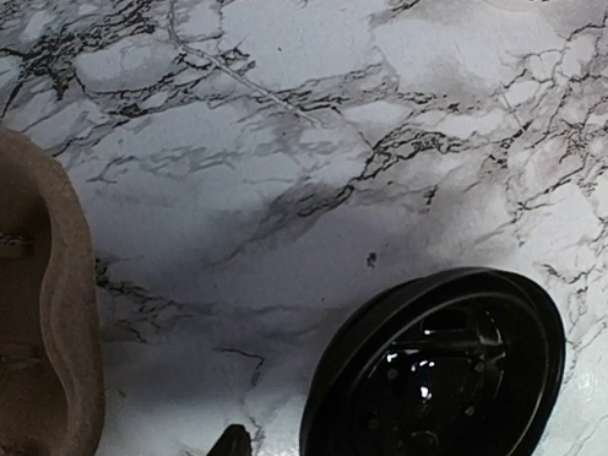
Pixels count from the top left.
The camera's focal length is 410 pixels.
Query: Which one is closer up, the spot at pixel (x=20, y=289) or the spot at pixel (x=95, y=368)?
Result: the spot at pixel (x=95, y=368)
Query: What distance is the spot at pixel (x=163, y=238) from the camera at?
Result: 0.135 m
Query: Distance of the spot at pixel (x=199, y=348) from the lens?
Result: 0.135 m
